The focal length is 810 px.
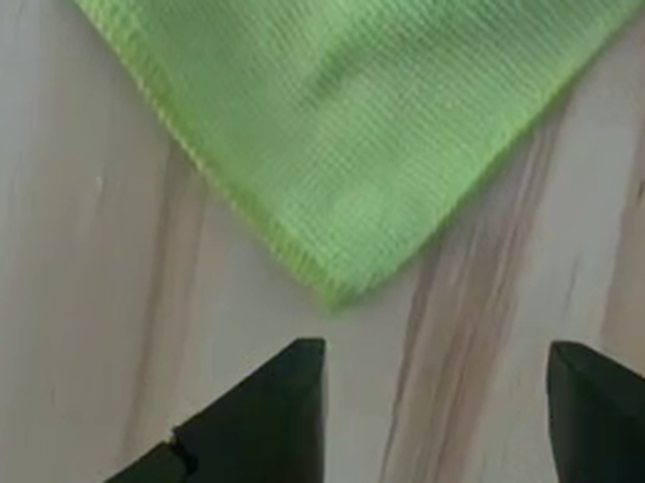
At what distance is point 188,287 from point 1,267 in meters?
0.038

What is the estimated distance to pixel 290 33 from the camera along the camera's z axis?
0.170 m

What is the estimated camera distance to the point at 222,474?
0.069m

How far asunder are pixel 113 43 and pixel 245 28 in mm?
27

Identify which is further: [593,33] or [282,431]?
[593,33]

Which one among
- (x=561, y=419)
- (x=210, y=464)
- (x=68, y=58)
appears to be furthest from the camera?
(x=68, y=58)

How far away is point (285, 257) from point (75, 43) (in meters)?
0.061

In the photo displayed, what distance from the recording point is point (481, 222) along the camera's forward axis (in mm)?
175

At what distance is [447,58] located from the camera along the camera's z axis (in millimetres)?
172

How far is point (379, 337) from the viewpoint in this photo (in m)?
0.175

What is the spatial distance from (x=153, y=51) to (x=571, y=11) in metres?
0.090

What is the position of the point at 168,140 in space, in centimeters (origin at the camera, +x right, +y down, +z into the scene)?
(-3.2, -2.1, 17.0)

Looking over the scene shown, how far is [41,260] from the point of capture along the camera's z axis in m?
0.170

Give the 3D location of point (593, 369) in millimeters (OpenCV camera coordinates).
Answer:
(32, 15, 93)

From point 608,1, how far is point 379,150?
6.1cm

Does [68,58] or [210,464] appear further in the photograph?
[68,58]

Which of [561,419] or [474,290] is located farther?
[474,290]

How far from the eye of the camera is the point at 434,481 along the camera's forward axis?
17.8cm

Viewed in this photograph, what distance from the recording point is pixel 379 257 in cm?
17.4

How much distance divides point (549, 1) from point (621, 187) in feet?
0.144

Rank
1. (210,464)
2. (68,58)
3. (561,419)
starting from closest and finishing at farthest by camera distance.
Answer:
1. (210,464)
2. (561,419)
3. (68,58)

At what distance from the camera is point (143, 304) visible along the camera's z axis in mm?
171

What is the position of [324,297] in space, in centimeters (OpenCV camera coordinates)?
(0.1, 1.2, 17.3)
